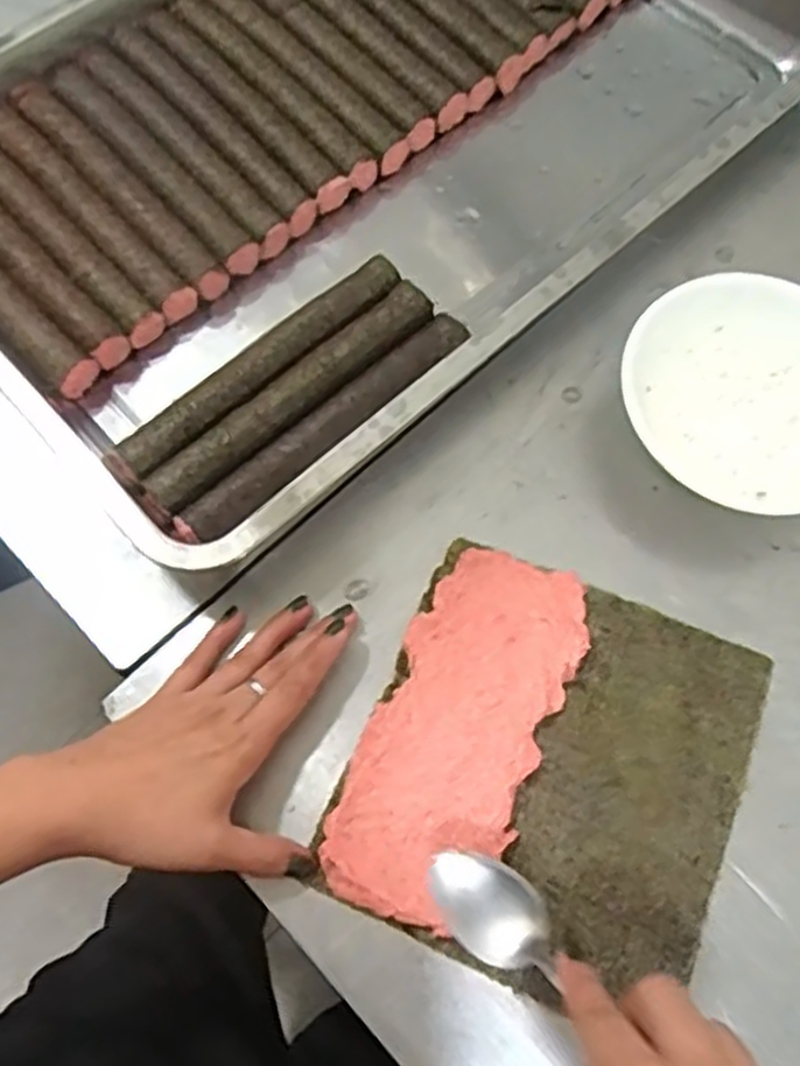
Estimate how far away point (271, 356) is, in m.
0.490
